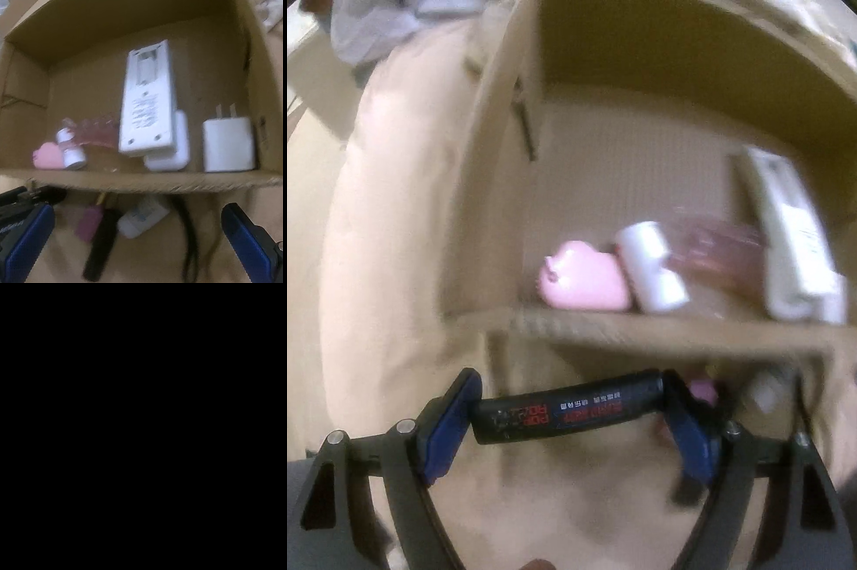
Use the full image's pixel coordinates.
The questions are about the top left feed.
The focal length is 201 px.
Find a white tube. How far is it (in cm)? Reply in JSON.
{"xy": [141, 220], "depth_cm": 16.9}
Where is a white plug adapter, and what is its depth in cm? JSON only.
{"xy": [228, 145], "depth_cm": 14.6}
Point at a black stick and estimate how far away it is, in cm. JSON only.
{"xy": [102, 248], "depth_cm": 18.9}
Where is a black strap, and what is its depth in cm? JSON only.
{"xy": [190, 248], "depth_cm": 15.7}
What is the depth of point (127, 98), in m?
0.178
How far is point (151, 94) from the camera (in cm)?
16.8
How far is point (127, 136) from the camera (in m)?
0.164
